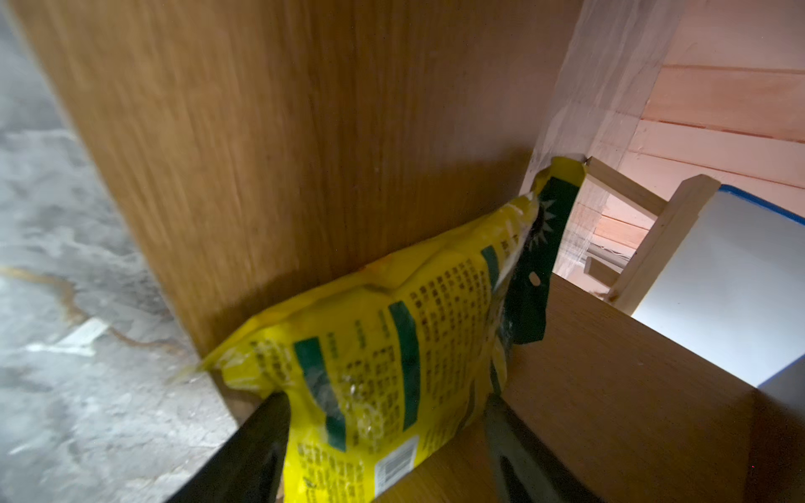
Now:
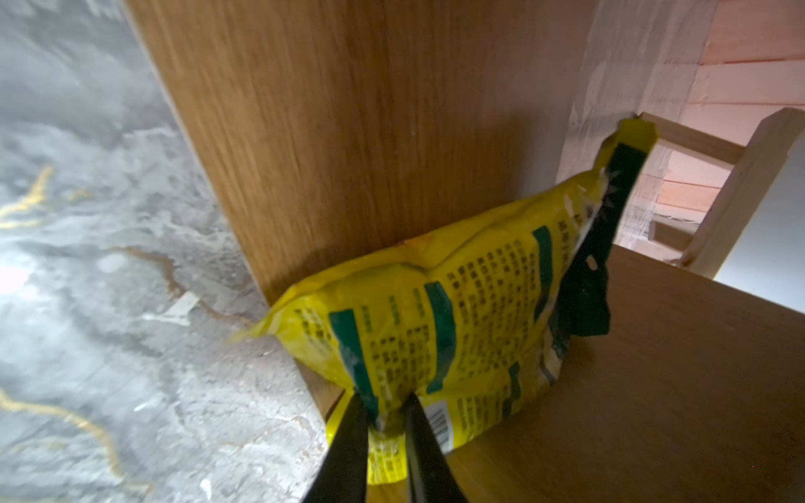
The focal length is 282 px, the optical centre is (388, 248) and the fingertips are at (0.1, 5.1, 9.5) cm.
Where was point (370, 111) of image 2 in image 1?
[331, 140]
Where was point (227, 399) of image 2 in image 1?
[139, 431]
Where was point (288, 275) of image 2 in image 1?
[220, 313]
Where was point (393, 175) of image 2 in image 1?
[351, 210]
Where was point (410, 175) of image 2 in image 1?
[369, 210]
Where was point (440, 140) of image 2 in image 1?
[405, 173]
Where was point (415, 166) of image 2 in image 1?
[375, 202]
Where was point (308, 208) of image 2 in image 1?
[249, 242]
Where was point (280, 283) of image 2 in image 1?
[210, 322]
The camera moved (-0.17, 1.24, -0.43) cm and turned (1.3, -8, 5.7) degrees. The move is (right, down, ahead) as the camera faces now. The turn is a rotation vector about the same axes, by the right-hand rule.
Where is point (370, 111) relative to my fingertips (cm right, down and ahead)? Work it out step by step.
In image 1: (331, 140)
Lens distortion: small
With the camera's turn undone = (331, 140) rotated by (-1.3, 8, -5.7) degrees = (362, 153)
Shift in y = 153 − 111 = 42 px
Pixels from centre = 153 − 248 = -95 px
Depth = (focal length × move down − pixels from centre × move ahead) / shift = (282 × 1.24 − (-95) × (-0.43)) / 42 = (349.68 − 40.85) / 42 = 308.83 / 42 = 7.4 cm
Right of the camera ≈ -0.5 cm
Down from the camera ≈ -3.3 cm
From the fingertips = (right, down, depth) − fingertips = (-0.5, -3.3, 7.4) − (0.1, 5.1, 9.5) = (-0.6, -8.4, -2.1) cm
Between the fingers? no
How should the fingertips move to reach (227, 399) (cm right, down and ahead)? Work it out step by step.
In image 1: (139, 431)
Lens distortion: small
With the camera's turn undone = (139, 431) rotated by (-1.3, 8, -5.7) degrees = (216, 442)
Shift in y = 442 − 399 = 43 px
Pixels from centre = 442 − 248 = 194 px
Depth = (focal length × move down − pixels from centre × move ahead) / shift = (282 × 1.24 − 194 × (-0.43)) / 43 = (349.68 − (-83.42)) / 43 = 433.1 / 43 = 10.1 cm
Right of the camera ≈ -5.8 cm
Down from the camera ≈ 5.1 cm
From the fingertips = (right, down, depth) − fingertips = (-5.8, 5.1, 10.1) − (0.1, 5.1, 9.5) = (-5.9, 0.0, 0.6) cm
Between the fingers? no
